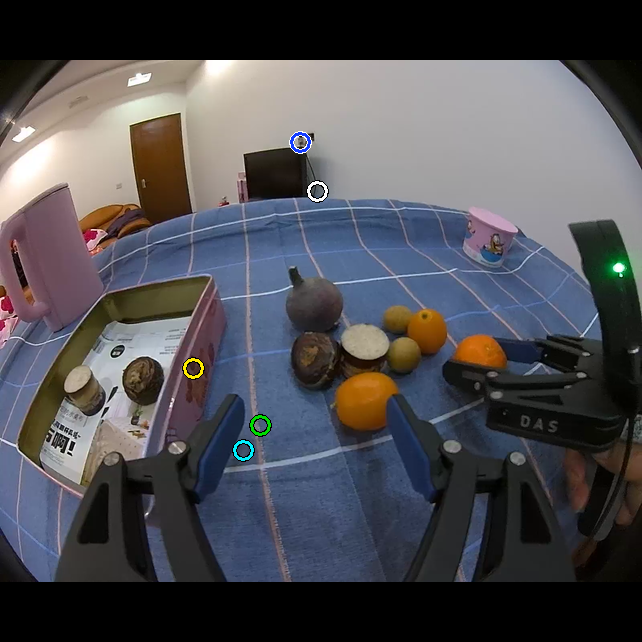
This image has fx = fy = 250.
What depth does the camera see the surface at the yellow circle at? 146 mm
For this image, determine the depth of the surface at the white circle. 1497 mm
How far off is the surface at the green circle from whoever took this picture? 146 mm
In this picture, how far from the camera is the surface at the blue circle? 1317 mm
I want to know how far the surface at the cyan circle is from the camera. 132 mm
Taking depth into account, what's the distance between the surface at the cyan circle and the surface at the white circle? 1730 mm
